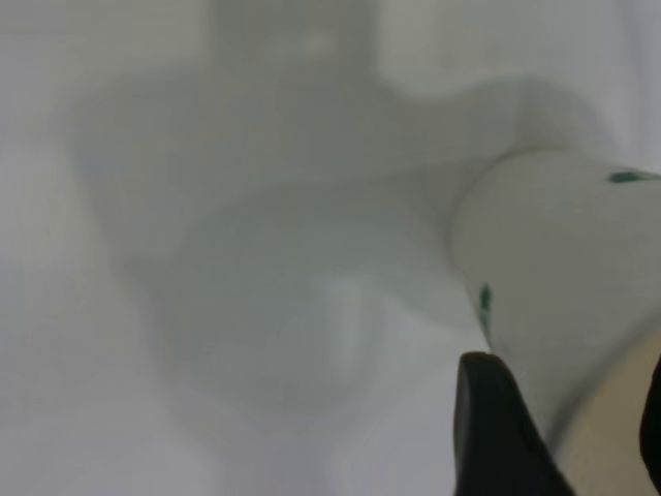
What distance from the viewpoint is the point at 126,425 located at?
270mm

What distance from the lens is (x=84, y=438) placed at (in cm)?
27.0

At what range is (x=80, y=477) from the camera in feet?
0.91

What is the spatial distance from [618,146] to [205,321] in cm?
17.9

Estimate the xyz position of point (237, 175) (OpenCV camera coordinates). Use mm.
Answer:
(-37, -30, 236)

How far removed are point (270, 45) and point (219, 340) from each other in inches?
4.66

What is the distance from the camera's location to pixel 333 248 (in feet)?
0.83

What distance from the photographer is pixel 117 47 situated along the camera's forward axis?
0.21 metres

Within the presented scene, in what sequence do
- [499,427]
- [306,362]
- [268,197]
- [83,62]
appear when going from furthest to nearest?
[306,362] > [268,197] > [83,62] > [499,427]

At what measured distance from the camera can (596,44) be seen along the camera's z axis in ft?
0.77

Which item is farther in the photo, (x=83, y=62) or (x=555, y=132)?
(x=555, y=132)

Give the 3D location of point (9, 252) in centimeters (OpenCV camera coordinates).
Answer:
(-12.0, -0.1, 23.4)

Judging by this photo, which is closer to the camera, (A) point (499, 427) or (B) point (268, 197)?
(A) point (499, 427)

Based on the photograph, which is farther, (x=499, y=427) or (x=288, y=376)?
(x=288, y=376)

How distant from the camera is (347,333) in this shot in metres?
0.27

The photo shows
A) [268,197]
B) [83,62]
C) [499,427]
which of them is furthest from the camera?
[268,197]

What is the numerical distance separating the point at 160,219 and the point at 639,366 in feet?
0.57

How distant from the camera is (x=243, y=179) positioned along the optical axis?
0.776 ft

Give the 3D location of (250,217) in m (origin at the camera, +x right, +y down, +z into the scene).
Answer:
(-0.033, -0.015, 0.243)

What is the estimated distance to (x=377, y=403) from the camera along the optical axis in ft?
0.94

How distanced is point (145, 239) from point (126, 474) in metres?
0.11

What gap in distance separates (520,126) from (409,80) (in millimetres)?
48
